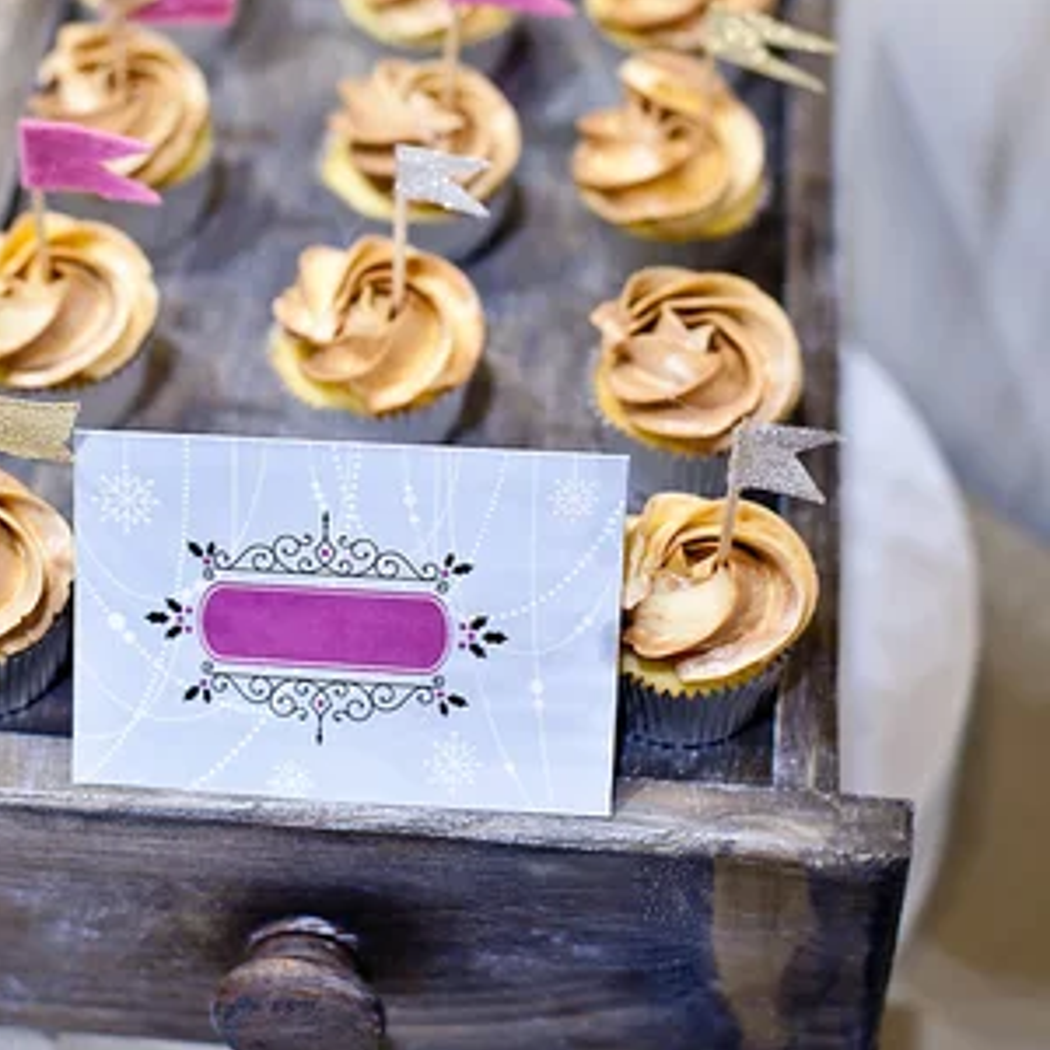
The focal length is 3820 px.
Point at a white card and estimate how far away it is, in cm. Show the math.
Position in the image: (348, 621)
Edges: (82, 600), (614, 642)
Apparent size = √((614 - 82)² + (642 - 600)²) = 534 px
Physical size ≈ 11.2 cm
Distance from the camera = focal length × physical size / apparent size = 3820 × 11.2 / 534 = 80.1 cm
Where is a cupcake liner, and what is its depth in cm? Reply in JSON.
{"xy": [85, 393], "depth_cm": 88.9}
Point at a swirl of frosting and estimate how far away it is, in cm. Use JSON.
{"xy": [50, 302], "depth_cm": 88.9}
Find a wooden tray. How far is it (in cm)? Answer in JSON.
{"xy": [390, 890], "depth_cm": 82.1}
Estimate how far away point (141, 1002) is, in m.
0.86
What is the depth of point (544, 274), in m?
0.93
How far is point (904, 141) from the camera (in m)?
1.10
